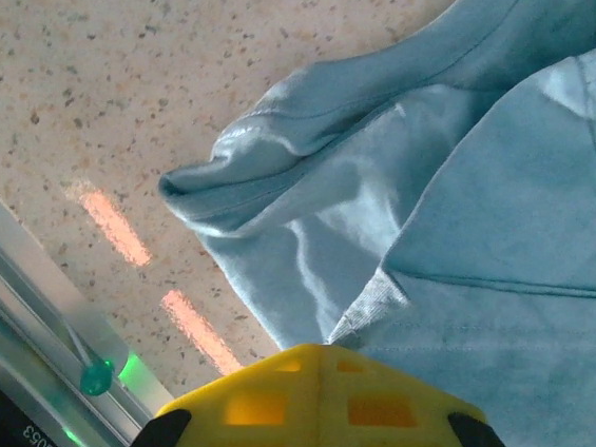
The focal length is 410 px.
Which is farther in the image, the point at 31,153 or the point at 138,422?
the point at 138,422

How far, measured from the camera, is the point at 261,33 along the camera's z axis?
0.162 meters

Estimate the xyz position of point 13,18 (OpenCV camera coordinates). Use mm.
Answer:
(-106, -76, 154)

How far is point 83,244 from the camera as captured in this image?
173 millimetres

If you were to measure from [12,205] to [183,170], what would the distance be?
0.074 m

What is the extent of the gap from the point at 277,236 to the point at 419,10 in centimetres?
11.0

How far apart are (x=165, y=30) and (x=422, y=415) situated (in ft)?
0.521

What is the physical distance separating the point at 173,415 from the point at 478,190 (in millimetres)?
127

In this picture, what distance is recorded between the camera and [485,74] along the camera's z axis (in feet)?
0.532

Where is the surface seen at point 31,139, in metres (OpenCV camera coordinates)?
(-0.105, -0.033, 0.163)

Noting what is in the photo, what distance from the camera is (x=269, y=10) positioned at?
0.161 metres

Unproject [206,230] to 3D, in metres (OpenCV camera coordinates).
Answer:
(-0.035, 0.003, 0.160)

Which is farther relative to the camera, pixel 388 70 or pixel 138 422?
pixel 138 422

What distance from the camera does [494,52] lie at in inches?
6.36

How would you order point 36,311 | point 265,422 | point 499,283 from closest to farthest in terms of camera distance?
point 265,422 → point 499,283 → point 36,311

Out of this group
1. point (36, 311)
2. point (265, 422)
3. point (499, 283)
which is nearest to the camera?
point (265, 422)

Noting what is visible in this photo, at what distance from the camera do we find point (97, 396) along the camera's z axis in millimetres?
187

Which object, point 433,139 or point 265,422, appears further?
point 433,139

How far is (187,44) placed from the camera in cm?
16.0

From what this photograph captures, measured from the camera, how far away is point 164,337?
183 millimetres

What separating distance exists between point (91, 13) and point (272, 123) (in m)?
0.084

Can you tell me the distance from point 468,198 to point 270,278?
0.086 meters

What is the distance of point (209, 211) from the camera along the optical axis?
0.516 feet
